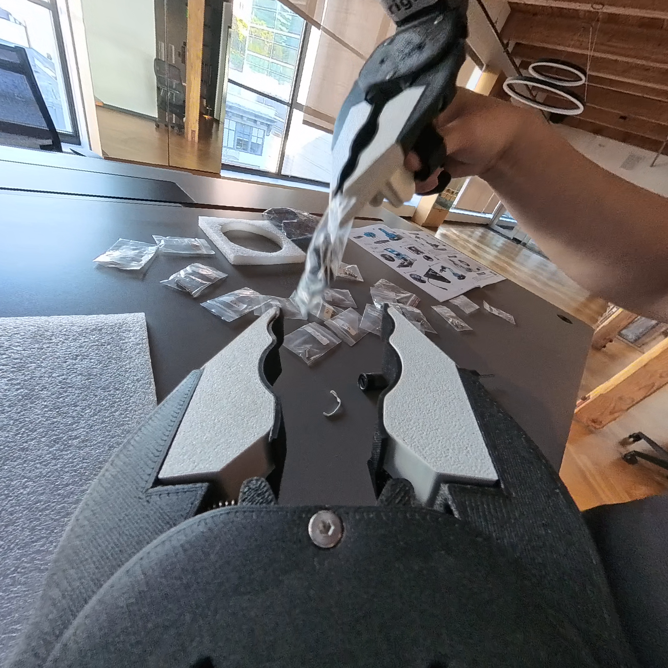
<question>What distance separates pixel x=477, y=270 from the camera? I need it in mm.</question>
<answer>722 mm from the camera.</answer>
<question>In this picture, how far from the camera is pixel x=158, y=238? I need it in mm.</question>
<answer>The depth is 344 mm.</answer>
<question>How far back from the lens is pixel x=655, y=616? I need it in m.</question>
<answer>Around 0.185 m.</answer>
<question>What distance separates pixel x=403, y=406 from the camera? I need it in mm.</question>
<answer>79 mm or so.</answer>
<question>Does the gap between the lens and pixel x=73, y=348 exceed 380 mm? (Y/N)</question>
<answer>N.</answer>
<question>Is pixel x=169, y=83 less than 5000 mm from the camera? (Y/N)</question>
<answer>Y.</answer>
